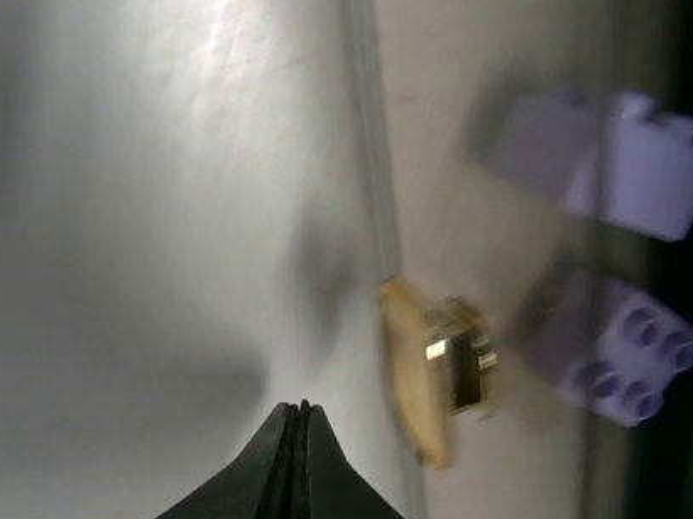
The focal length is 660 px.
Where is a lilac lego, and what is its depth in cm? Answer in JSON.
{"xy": [617, 376], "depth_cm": 16.5}
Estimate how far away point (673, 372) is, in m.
0.169
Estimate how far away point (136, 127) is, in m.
0.135
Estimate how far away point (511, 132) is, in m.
0.161
